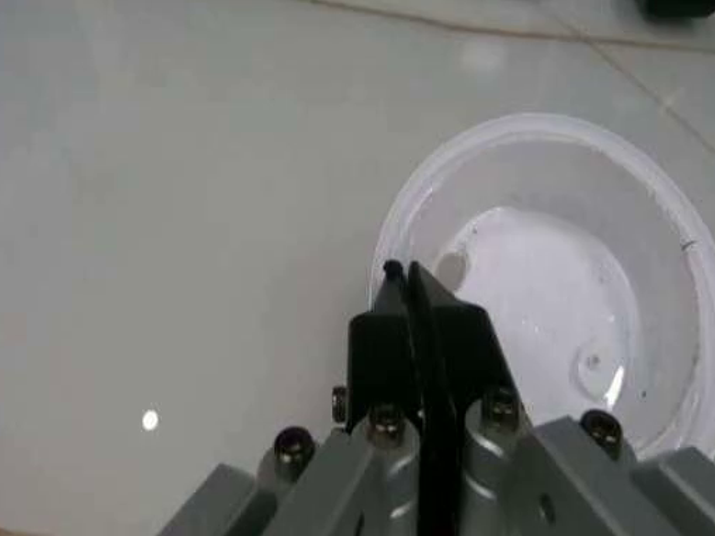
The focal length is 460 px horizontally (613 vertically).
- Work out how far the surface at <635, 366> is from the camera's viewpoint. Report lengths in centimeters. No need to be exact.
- 15 centimeters
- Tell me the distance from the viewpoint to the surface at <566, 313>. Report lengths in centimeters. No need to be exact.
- 16 centimeters
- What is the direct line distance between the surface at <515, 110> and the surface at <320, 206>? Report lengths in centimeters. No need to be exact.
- 12 centimeters
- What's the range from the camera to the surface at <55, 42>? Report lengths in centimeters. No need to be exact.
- 31 centimeters
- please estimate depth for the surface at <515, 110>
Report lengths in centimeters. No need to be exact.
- 25 centimeters
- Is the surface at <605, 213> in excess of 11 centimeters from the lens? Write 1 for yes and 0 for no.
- 1
